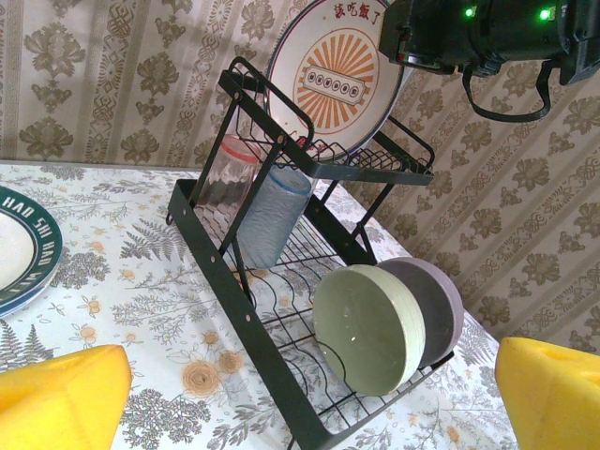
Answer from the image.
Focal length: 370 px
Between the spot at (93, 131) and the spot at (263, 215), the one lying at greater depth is the spot at (93, 131).
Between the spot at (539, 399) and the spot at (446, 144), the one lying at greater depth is the spot at (446, 144).
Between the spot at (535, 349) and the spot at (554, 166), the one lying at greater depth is the spot at (554, 166).
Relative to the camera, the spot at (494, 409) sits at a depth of 58cm.
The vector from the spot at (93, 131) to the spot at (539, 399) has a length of 67cm.
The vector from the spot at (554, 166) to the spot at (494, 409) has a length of 47cm.
